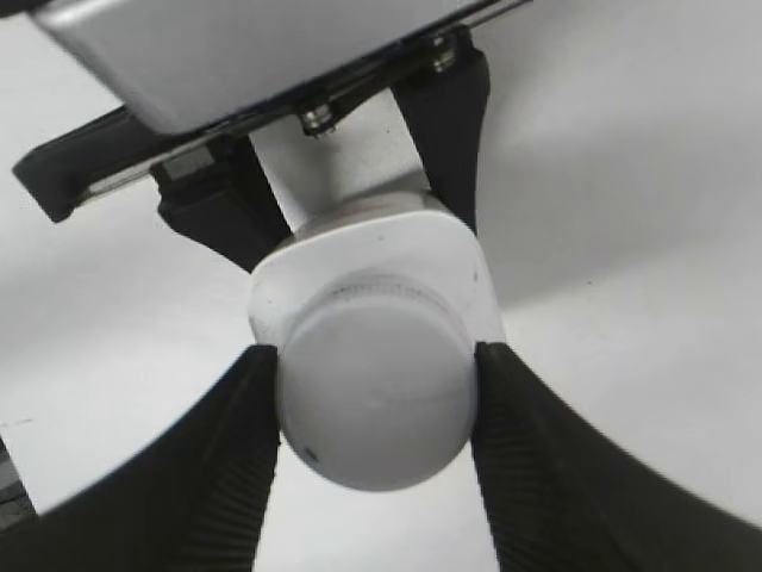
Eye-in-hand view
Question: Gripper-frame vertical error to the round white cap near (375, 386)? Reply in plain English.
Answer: For the arm to point straight at the round white cap near (375, 386), its up/down shift in the gripper's own frame is 0.4 inches up.

